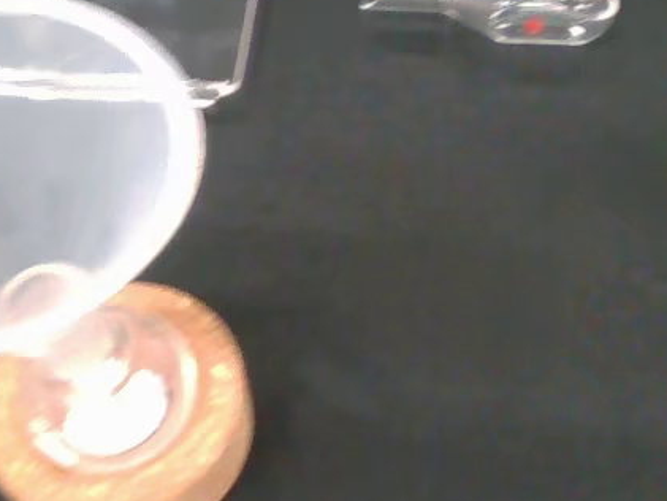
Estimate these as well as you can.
### Find how much deeper the surface at (445, 257) is than the small round-bottom flask located at (95, 397) in this image. Give it in cm.
about 7.6cm

### Find how much deeper the surface at (474, 317) is than the surface at (141, 487) in this image. Give it in cm.
about 5.9cm

### Say the depth of the surface at (382, 197). Give it in cm.
about 37.0cm

### From where this photo was taken, how far away is the surface at (422, 227) (cm)?
about 36.3cm

### Can you tell how far the surface at (314, 206) is from the camera (cm)?
about 36.9cm

### how about the surface at (606, 308), is it farther than 80cm from the camera
Answer yes or no.
no

